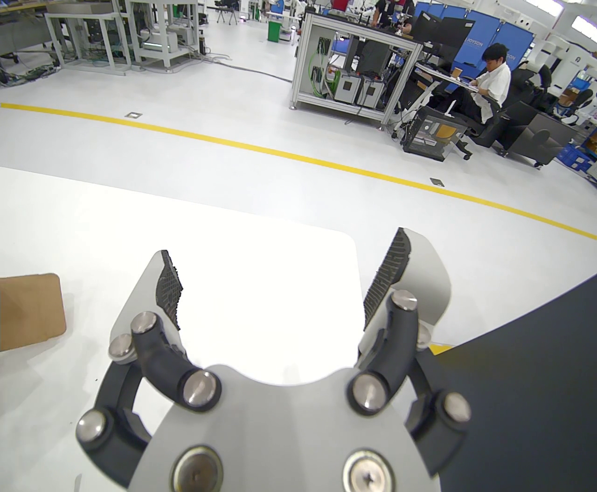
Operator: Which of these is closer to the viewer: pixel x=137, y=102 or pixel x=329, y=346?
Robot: pixel x=329, y=346
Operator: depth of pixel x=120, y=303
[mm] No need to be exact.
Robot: 292
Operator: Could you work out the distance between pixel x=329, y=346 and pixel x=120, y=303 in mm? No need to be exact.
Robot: 286
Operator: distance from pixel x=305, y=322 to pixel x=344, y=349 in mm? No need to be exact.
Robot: 62
